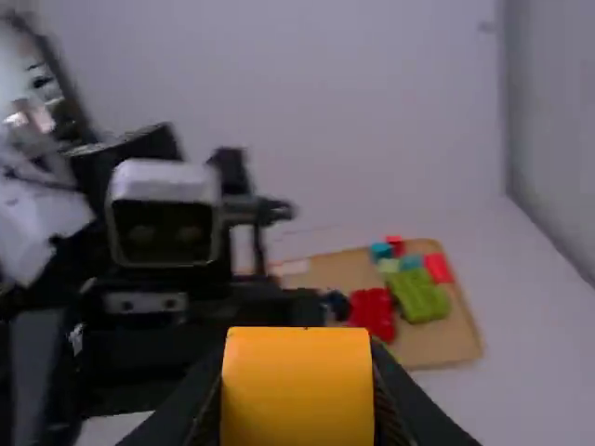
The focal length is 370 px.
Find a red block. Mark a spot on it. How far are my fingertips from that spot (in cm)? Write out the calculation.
Where the fingertips would meet: at (301, 360), depth: about 9.5 cm
Red block: at (372, 315), depth: about 48.1 cm
Ahead = object depth - fingertip depth = 48.1 - 9.5 = 38.6 cm
Right of the fingertips: about 9.6 cm
Down from the fingertips: about 8.1 cm
Total distance = sqrt(ahead^2 + right^2 + down^2) = sqrt(38.6^2 + 9.6^2 + 8.1^2) = 40.6 cm
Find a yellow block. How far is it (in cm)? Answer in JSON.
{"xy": [297, 386], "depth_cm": 7.5}
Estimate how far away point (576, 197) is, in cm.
50.2
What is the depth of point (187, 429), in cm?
5.6
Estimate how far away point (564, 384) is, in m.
0.365
